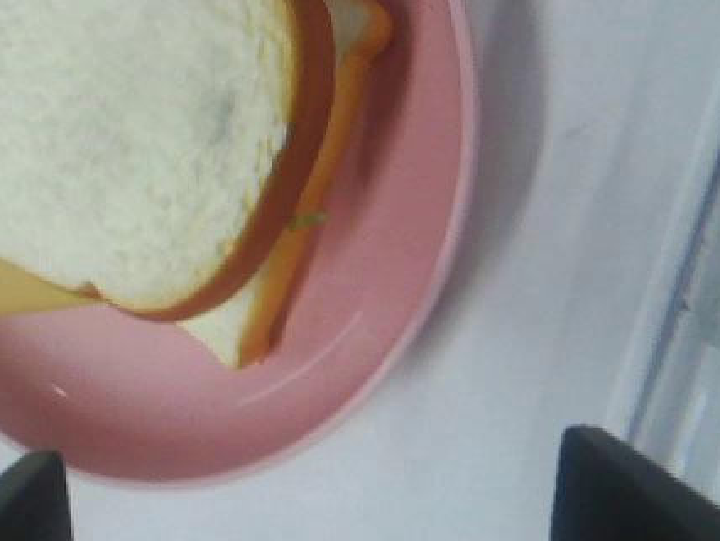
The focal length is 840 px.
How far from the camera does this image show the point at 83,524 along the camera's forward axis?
0.287 metres

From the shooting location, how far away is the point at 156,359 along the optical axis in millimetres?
264

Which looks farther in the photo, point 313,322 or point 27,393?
point 27,393

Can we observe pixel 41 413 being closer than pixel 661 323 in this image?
No

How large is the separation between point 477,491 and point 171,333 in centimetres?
10.3

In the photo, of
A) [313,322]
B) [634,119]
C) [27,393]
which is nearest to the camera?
[634,119]

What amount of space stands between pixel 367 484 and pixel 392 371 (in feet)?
0.118

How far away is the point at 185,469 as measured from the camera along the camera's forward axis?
0.791 ft

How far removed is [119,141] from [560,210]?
0.375 feet

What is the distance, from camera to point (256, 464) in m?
0.229

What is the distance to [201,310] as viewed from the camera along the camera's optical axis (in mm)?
210

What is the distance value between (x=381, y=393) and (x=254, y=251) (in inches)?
2.70

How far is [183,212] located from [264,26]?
4.6cm

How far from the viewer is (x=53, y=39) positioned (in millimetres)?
203

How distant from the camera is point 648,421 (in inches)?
8.93

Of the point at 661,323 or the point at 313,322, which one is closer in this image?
the point at 661,323

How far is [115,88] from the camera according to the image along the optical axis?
0.199 meters

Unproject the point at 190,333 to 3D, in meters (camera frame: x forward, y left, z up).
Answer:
(0.241, 0.049, -0.018)

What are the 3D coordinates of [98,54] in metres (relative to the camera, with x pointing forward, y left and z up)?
(0.199, 0.062, 0.051)

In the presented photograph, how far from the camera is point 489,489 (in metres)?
0.242

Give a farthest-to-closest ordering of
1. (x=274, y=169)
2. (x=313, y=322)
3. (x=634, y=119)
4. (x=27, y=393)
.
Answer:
(x=27, y=393)
(x=313, y=322)
(x=634, y=119)
(x=274, y=169)

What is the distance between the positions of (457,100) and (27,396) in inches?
6.52

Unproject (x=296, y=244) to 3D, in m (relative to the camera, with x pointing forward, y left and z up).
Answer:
(0.230, 0.017, 0.007)
